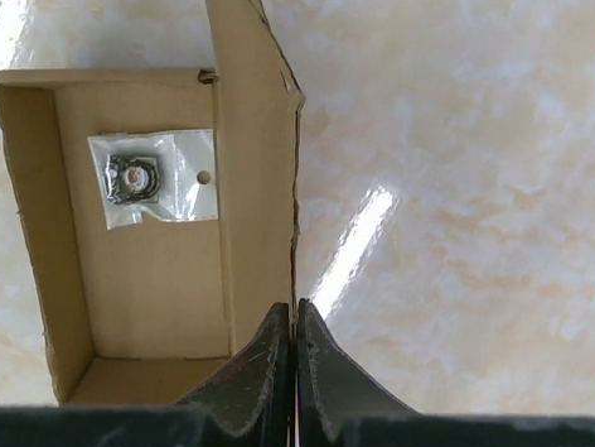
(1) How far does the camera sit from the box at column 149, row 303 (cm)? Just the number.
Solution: 30.5
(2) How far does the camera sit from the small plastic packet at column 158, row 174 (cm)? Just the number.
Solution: 27.7
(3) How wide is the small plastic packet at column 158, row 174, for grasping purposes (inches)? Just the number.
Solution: 2.6
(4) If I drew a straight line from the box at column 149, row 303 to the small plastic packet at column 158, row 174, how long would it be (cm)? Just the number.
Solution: 8.2
